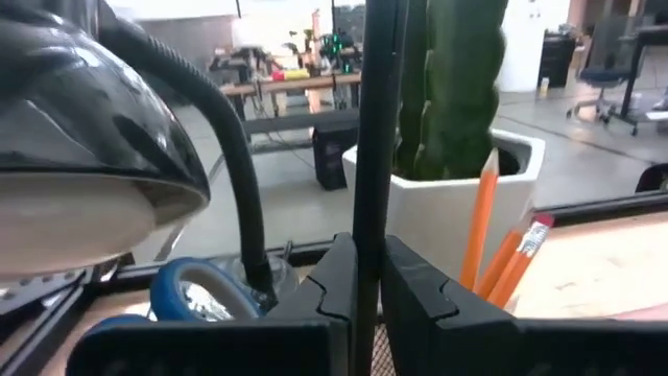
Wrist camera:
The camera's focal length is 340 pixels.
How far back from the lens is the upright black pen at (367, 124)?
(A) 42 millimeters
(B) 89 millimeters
B
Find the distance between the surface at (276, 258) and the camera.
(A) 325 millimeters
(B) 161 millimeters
A
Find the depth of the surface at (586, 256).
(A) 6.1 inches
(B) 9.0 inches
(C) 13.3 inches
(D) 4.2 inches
C
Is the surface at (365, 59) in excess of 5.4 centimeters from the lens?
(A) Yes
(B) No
A
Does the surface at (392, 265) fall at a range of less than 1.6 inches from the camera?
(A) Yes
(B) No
B
